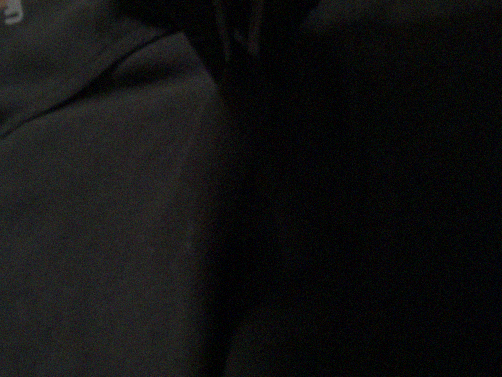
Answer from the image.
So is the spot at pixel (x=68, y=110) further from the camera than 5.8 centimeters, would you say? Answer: Yes
